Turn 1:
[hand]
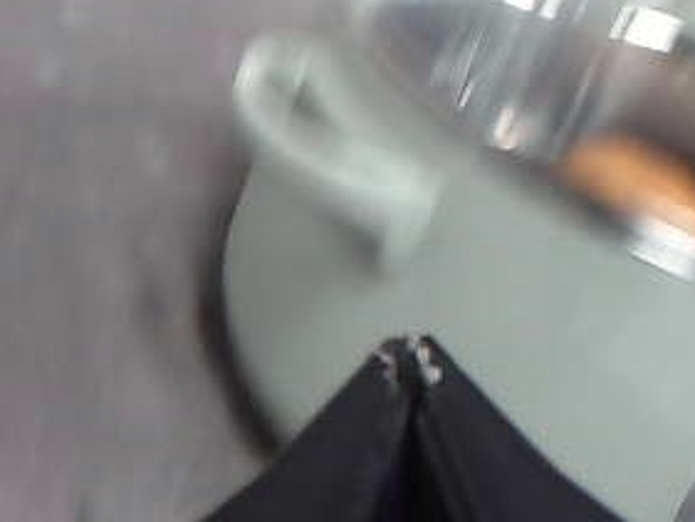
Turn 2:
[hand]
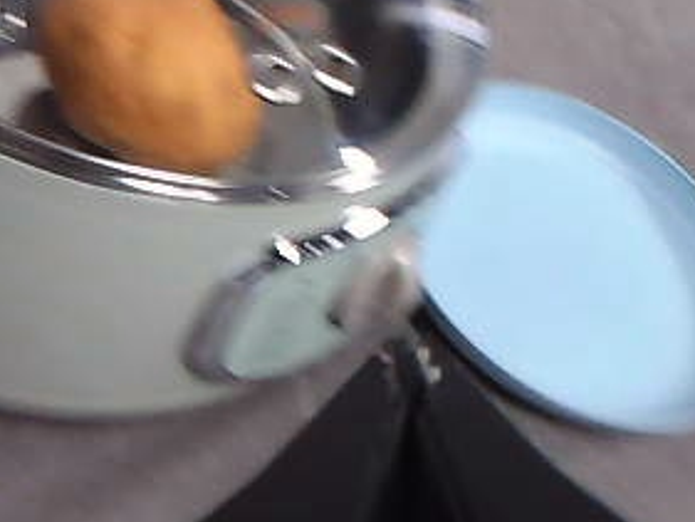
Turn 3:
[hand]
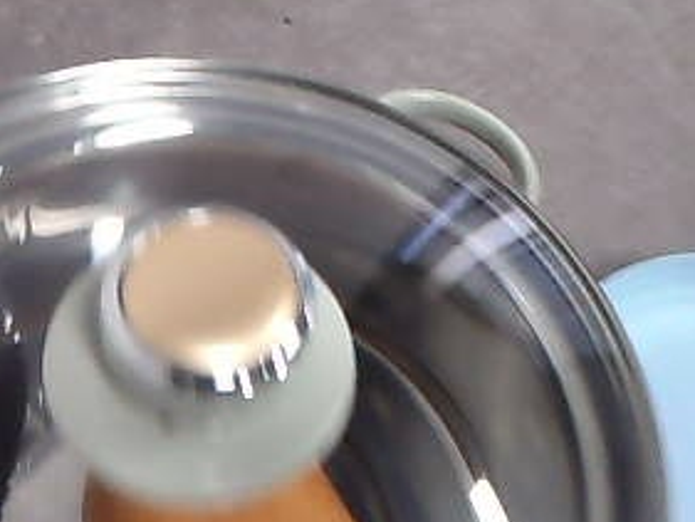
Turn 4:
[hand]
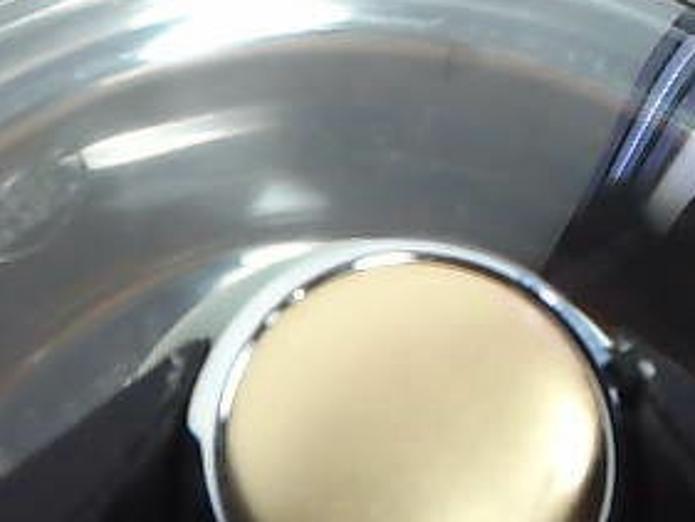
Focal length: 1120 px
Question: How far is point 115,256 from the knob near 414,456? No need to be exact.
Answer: 11 centimetres

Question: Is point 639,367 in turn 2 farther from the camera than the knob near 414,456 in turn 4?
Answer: yes

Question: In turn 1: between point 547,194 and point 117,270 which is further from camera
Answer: point 117,270

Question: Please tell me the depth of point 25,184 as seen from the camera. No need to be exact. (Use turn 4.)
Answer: 19 centimetres

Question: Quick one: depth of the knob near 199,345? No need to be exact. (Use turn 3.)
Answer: 24 centimetres

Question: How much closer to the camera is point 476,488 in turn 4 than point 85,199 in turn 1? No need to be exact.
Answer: 34 centimetres

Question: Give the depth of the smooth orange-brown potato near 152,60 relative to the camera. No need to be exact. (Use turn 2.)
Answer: 37 centimetres

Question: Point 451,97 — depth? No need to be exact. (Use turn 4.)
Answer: 20 centimetres

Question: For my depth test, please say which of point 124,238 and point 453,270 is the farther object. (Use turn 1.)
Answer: point 124,238

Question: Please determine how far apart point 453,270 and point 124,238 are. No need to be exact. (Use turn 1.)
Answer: 19 centimetres

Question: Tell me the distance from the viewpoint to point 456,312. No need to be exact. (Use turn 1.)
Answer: 29 centimetres

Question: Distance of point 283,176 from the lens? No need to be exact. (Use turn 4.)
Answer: 20 centimetres

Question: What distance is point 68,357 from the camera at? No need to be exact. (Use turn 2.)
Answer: 34 centimetres

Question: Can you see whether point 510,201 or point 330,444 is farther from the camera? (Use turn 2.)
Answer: point 510,201

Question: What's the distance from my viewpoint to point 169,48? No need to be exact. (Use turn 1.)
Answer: 60 centimetres

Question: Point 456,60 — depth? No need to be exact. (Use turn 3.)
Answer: 58 centimetres

